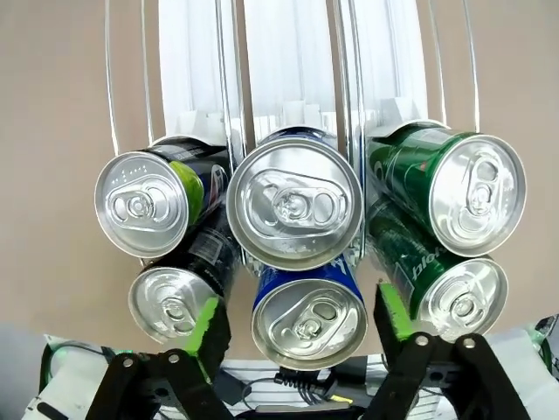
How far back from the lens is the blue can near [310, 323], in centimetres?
13.1 cm

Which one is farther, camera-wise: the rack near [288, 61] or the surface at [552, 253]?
the surface at [552, 253]

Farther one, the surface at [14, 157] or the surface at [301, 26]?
the surface at [14, 157]

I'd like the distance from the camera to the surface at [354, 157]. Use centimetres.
24.0 cm

